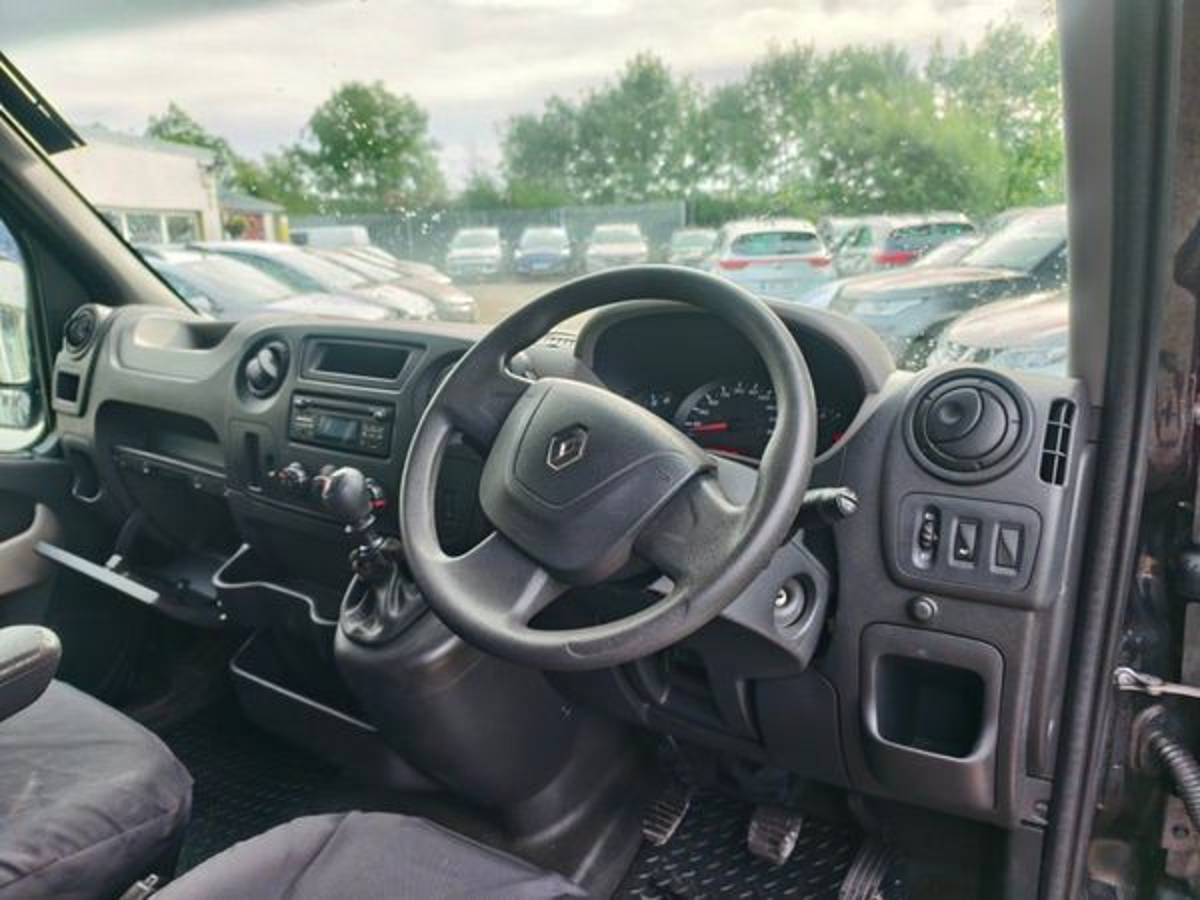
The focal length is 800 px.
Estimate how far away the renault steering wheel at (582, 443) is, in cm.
71.8
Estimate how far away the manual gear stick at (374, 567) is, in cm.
100.0
